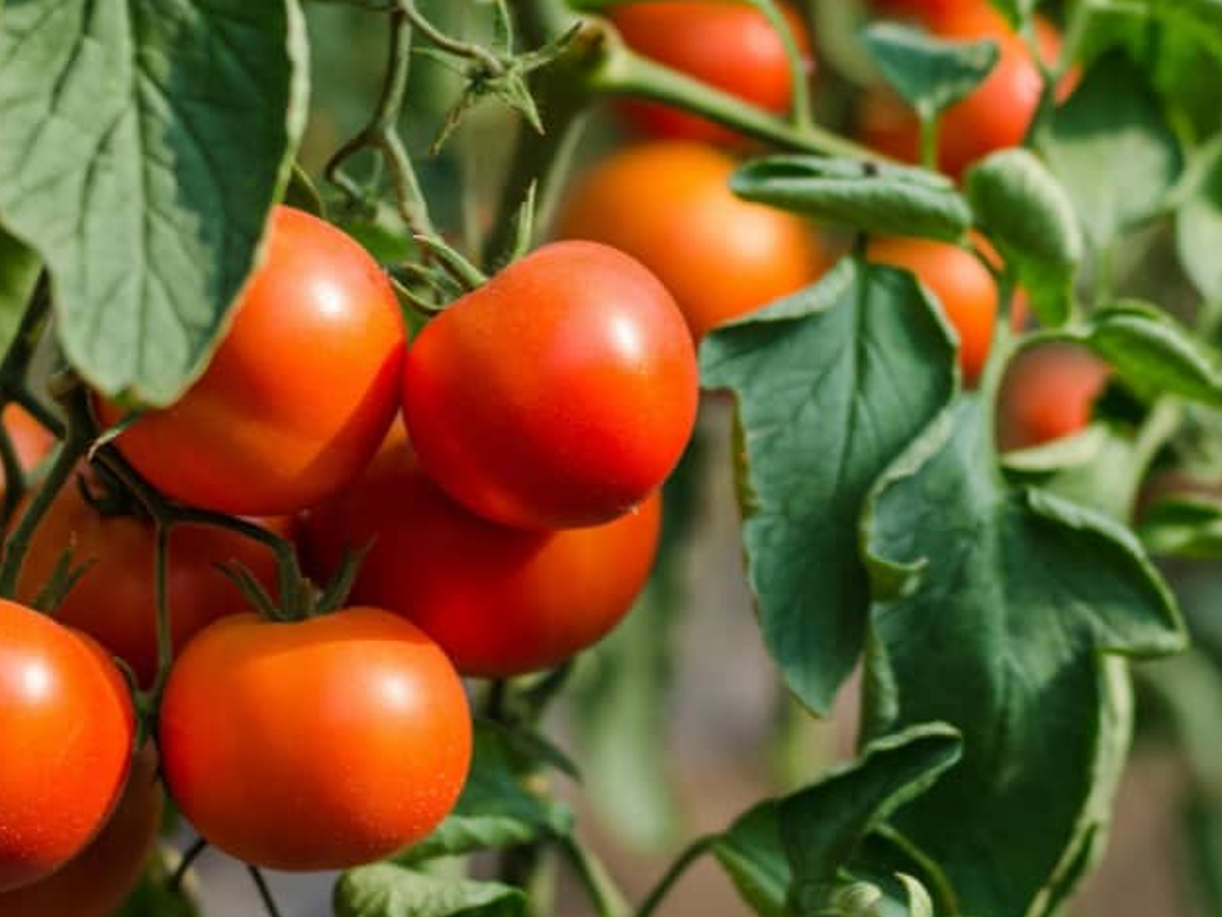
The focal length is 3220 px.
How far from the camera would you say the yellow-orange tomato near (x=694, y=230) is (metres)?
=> That's 0.83 m.
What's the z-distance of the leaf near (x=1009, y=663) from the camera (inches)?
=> The depth is 27 in.
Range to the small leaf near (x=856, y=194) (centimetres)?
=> Somewhere near 70 cm.
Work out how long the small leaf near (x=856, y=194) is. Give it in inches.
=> It measures roughly 2 in.
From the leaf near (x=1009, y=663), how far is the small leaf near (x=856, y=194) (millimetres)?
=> 106 mm
